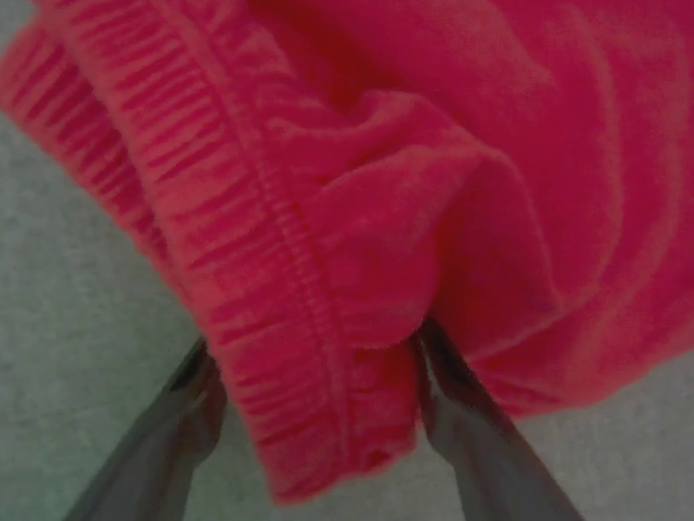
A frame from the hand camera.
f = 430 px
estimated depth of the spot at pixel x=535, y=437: 12.1 centimetres.
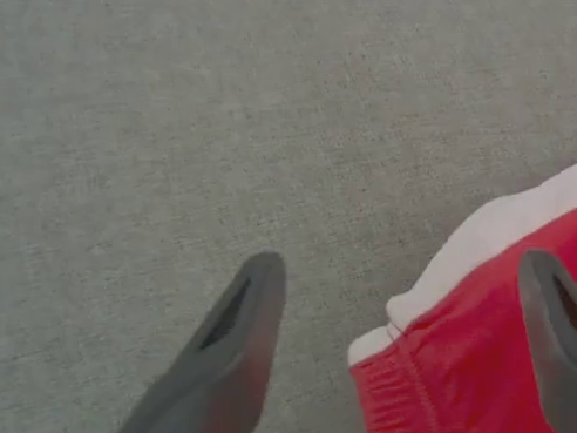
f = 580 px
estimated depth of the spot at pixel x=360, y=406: 18.6 centimetres.
